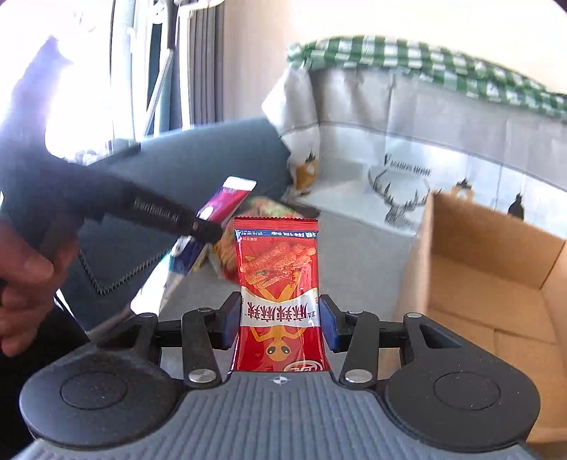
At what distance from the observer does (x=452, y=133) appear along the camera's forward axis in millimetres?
507

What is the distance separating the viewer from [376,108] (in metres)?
0.572

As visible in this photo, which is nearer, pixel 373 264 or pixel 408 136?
pixel 373 264

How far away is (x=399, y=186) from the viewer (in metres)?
0.600

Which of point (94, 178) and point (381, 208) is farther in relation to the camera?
point (381, 208)

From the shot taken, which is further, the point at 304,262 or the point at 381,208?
the point at 381,208

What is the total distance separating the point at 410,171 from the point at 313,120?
0.270 m

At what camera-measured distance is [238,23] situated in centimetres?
79.5

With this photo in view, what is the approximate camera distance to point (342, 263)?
396mm

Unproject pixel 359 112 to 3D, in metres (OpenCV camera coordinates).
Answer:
(0.195, -0.309, 0.586)

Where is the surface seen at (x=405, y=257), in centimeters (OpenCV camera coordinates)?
(21.1, 3.5, 41.2)

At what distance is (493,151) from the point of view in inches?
18.32

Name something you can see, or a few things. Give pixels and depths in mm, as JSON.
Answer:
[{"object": "red snack packet", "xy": [278, 280], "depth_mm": 146}]

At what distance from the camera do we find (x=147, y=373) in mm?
53

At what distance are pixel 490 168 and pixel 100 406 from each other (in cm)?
73.3

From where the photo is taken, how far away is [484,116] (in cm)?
45.2

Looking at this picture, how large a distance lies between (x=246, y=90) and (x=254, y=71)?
0.284ft

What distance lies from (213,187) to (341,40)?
54.4cm
